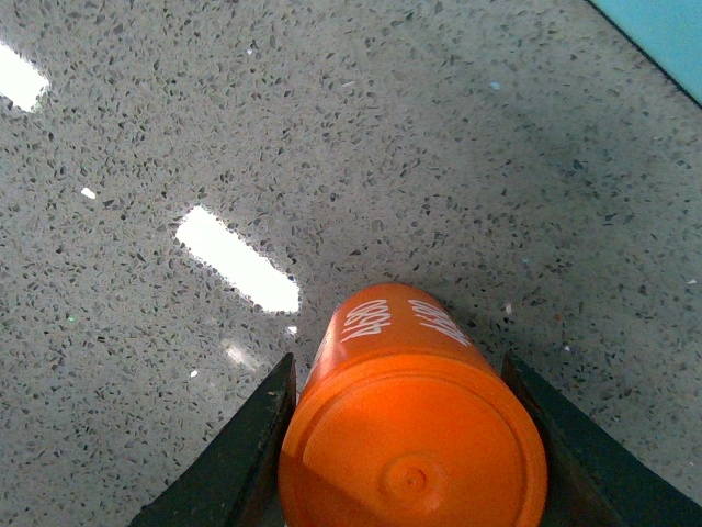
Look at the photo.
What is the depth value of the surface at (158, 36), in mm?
approx. 144 mm

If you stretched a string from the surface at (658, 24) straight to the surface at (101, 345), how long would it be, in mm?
approx. 204 mm

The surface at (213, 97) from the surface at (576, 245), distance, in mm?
approx. 131 mm

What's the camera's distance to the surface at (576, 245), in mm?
approx. 145 mm

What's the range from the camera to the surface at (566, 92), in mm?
approx. 139 mm

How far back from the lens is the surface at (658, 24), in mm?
approx. 121 mm

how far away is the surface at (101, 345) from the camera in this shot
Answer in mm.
approx. 157 mm

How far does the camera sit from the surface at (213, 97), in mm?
approx. 145 mm

